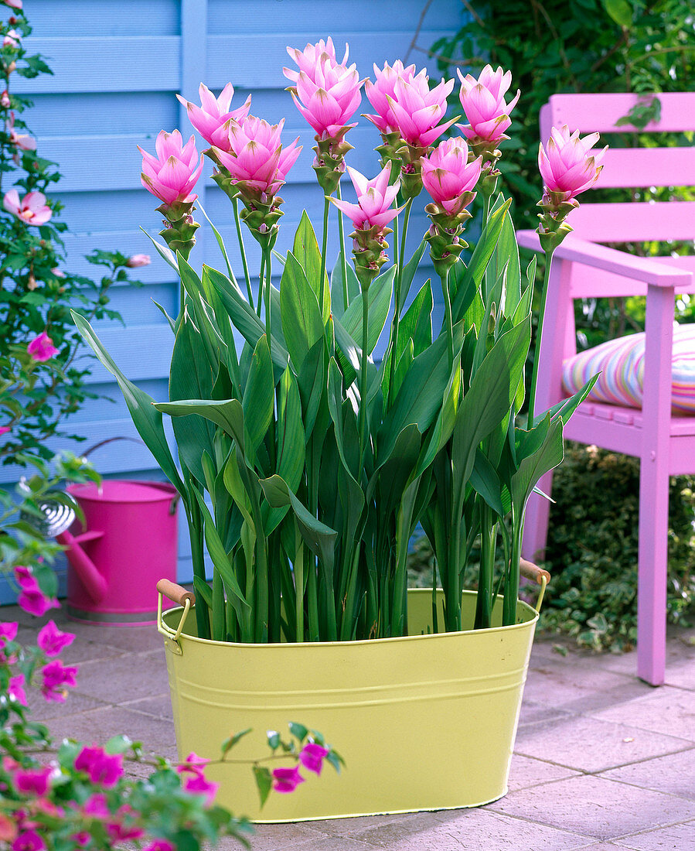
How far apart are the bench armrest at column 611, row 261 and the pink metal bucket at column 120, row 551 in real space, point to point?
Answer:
89.1 centimeters
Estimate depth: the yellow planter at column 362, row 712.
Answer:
185.3 centimeters
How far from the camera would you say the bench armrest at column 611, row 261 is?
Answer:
245.7 centimeters
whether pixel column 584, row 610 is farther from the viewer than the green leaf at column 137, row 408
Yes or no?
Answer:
yes
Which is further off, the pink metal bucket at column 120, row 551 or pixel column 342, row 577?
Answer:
the pink metal bucket at column 120, row 551
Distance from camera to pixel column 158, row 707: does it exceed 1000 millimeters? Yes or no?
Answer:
yes
